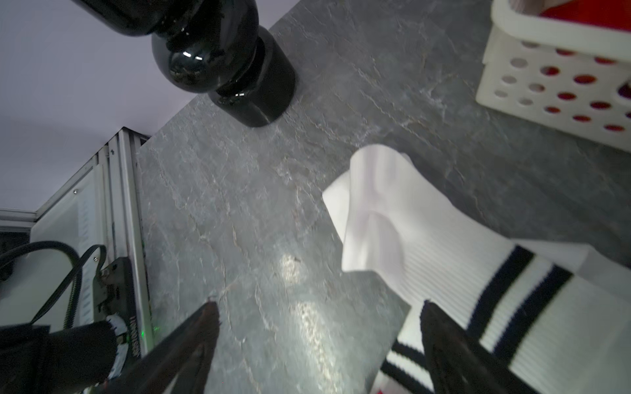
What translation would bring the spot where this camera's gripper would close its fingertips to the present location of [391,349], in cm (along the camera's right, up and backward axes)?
(5.5, -5.8, -6.8)

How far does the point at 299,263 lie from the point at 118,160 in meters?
0.376

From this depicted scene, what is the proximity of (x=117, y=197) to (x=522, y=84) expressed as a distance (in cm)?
49.9

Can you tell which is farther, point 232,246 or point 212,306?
point 232,246

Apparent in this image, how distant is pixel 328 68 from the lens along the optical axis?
24.3 cm

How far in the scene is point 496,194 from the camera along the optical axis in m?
0.160

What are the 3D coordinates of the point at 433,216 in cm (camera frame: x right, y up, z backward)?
(9.0, -1.8, -16.9)

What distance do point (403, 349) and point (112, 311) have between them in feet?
1.170

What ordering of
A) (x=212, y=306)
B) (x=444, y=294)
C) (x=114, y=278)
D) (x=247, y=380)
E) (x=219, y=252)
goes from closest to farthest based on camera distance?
(x=212, y=306), (x=444, y=294), (x=247, y=380), (x=219, y=252), (x=114, y=278)

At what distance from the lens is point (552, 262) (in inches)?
5.30

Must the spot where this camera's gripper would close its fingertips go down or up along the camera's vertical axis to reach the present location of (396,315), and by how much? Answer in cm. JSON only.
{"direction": "down", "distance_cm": 3.8}

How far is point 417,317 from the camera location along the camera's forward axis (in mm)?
161

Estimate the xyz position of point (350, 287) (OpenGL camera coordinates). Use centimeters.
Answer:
(2.9, -7.5, -18.7)

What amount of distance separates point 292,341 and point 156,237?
0.231 m

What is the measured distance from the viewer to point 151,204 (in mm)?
319

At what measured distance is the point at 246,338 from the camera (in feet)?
0.705

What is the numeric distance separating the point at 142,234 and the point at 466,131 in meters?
0.405

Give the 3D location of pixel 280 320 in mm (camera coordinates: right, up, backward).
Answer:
(-34, -112, -205)

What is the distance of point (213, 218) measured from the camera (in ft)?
0.870

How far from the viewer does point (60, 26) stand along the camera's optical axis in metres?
0.267

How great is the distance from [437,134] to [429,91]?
0.129 ft

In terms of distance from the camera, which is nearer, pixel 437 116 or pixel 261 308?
pixel 437 116

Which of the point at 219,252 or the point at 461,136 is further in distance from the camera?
the point at 219,252

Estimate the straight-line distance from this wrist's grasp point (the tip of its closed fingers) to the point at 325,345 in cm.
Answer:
11.4

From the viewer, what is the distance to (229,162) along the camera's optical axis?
0.897 feet

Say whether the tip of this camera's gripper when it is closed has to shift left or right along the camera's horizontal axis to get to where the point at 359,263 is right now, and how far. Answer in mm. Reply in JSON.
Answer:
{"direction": "right", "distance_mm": 34}

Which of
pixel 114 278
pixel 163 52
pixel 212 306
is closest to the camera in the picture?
pixel 212 306
